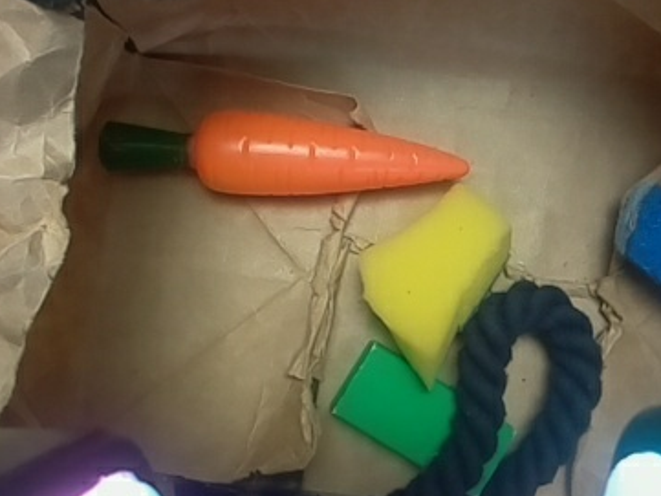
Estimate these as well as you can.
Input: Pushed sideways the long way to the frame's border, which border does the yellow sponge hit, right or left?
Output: Left
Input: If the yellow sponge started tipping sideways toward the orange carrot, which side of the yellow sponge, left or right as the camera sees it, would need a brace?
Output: Left
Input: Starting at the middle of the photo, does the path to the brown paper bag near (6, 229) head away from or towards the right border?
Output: Away from
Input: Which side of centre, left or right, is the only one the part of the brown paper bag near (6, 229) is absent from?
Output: Right
